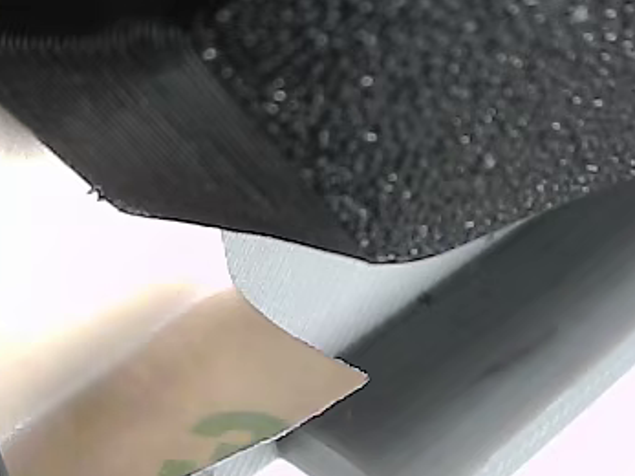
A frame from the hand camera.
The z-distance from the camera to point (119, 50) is 2.6 in.
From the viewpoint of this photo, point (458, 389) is 5.3 in away.
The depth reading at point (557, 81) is 2.8 in.
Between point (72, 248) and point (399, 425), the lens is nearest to point (72, 248).
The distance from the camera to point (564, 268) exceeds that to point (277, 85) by 3.3 in.
